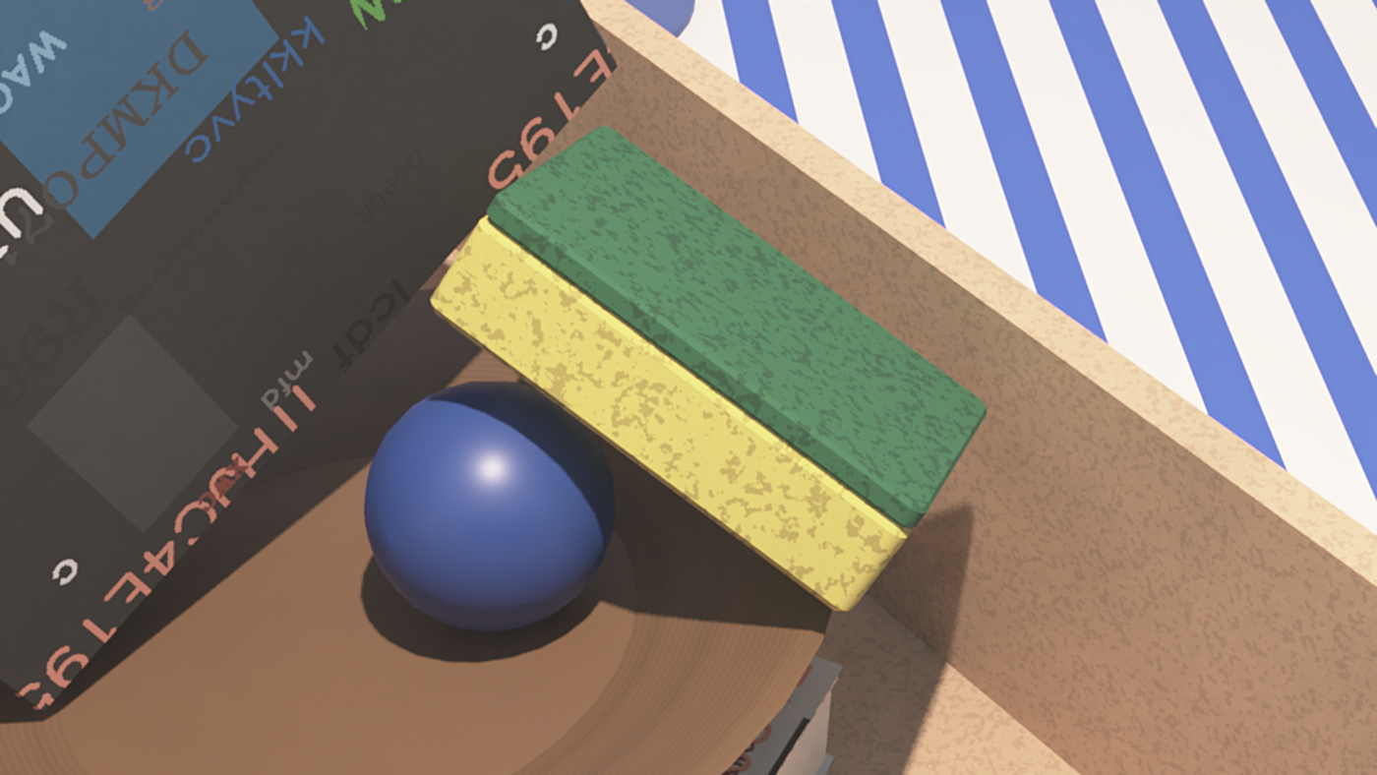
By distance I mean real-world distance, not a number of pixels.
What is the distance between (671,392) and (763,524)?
1.32 inches

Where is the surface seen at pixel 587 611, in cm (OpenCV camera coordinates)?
(-2.3, 5.1, 61.6)

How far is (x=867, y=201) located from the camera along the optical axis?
0.64 m

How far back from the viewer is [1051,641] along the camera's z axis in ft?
2.13

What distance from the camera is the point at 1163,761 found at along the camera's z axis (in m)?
0.63

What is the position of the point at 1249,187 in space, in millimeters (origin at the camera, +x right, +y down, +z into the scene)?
(177, -63, 851)

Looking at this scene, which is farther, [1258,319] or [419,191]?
[1258,319]

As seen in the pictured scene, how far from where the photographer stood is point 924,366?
612 millimetres

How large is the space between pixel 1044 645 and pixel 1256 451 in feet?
0.31

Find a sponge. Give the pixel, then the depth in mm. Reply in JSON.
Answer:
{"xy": [711, 362], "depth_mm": 554}

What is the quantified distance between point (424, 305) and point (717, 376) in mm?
166

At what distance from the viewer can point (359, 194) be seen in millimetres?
600

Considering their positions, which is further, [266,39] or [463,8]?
[463,8]

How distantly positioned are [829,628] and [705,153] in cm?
12.6

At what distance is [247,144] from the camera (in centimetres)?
56.8

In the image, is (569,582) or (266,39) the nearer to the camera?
(266,39)

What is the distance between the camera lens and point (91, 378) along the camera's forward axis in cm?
56.7

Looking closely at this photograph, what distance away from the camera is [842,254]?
2.138ft
